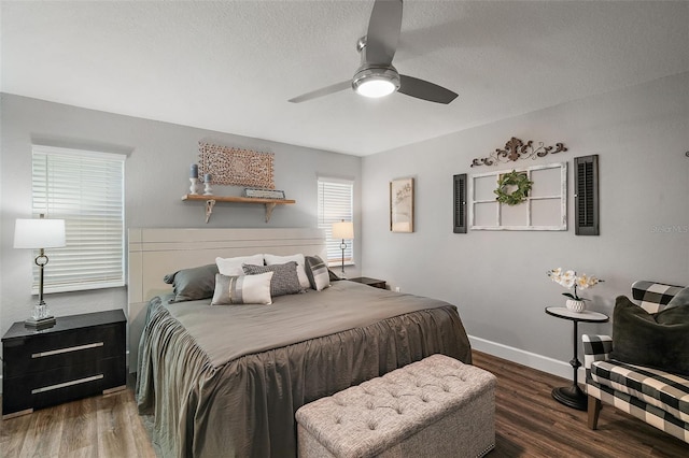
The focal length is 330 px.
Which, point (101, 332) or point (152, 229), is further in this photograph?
point (152, 229)

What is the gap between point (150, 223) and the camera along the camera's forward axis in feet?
11.1

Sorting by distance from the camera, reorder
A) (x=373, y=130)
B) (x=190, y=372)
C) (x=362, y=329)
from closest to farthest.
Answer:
(x=190, y=372) < (x=362, y=329) < (x=373, y=130)

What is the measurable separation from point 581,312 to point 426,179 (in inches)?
89.3

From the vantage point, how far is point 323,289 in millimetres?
3332

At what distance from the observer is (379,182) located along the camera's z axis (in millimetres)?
4965

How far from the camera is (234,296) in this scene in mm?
2727

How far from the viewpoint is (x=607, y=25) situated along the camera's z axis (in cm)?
187

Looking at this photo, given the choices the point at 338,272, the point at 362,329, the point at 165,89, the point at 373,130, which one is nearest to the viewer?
the point at 362,329

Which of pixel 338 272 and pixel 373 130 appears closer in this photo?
pixel 373 130

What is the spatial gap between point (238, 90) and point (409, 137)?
224cm

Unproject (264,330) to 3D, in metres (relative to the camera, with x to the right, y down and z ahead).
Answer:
(-0.49, 0.62, 1.99)

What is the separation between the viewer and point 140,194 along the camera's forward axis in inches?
131

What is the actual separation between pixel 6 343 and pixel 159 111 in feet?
7.27

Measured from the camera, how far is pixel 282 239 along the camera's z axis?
13.6ft

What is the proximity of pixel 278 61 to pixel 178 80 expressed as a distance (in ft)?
2.79

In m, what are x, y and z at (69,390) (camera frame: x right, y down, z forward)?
(-2.17, 1.28, 2.58)

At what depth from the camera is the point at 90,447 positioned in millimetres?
2070

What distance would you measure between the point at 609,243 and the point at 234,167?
12.7 ft

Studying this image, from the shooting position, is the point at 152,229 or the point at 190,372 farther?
the point at 152,229

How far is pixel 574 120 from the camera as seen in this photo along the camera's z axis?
9.82 feet

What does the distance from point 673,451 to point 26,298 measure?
4.91 metres

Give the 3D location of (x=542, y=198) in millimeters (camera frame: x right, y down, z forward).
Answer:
(1946, -302, 3219)
